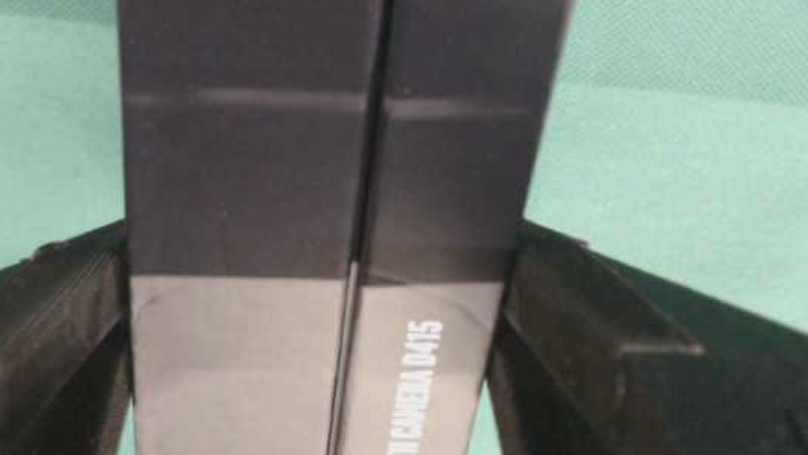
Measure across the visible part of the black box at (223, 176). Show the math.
Physical size ≈ 3.0 cm
Edge pixels: (127, 176), (361, 176)
Apparent size = 361 − 127 = 234 px
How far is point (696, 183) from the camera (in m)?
0.248
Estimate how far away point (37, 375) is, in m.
0.110
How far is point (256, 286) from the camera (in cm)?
13.5
